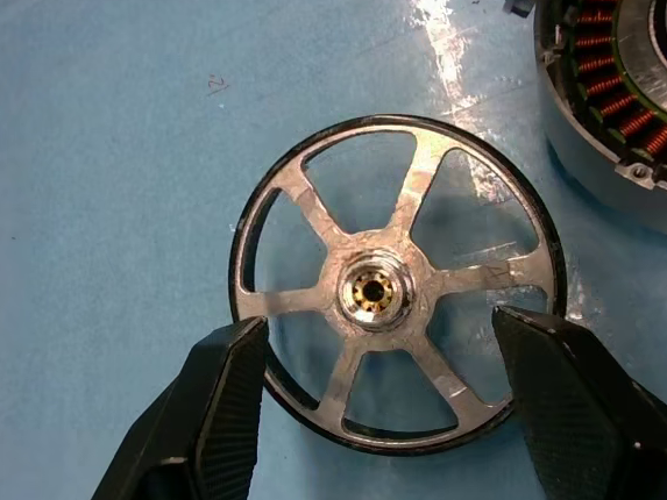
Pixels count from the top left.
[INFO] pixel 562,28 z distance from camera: 4.3 inches
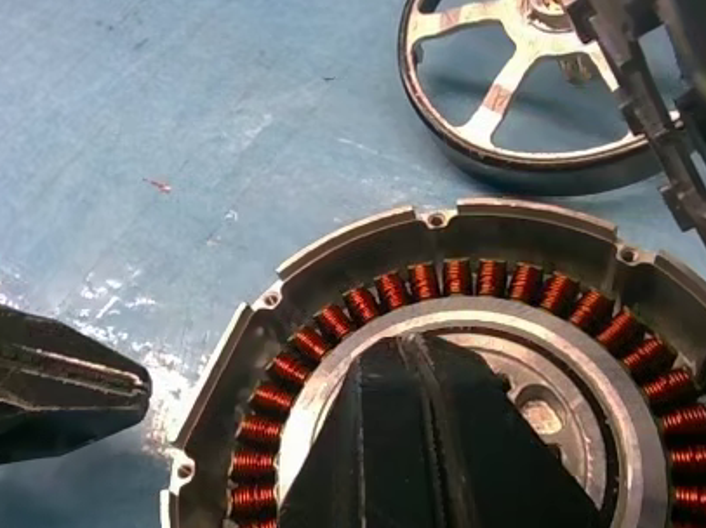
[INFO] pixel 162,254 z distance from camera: 7.4 inches
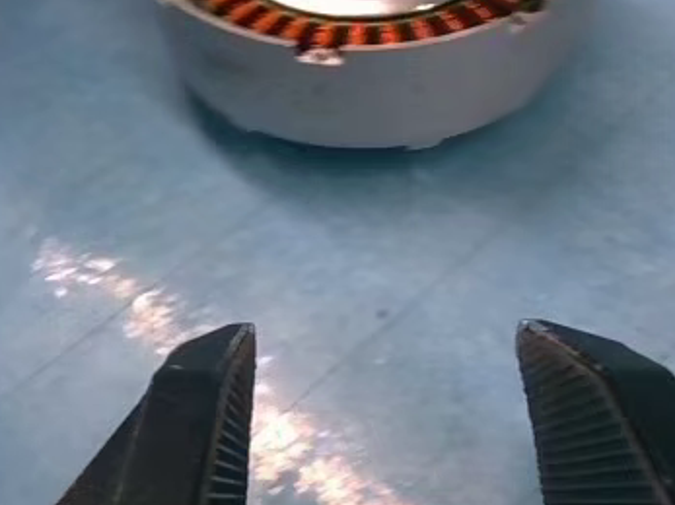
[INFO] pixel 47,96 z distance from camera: 7.1 inches
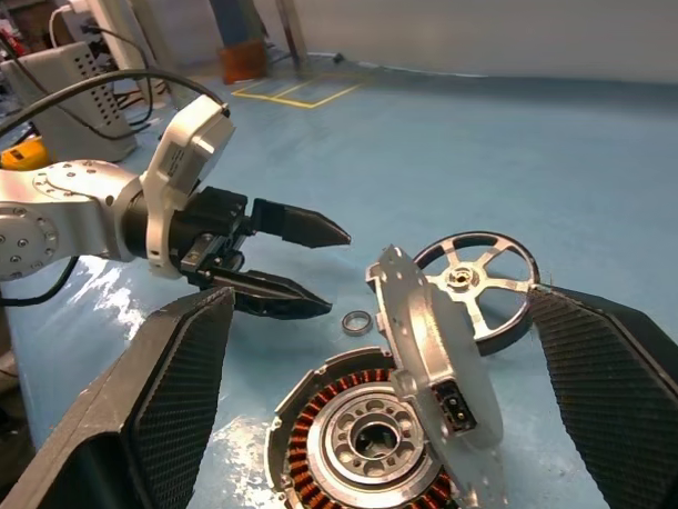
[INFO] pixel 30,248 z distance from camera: 9.8 inches
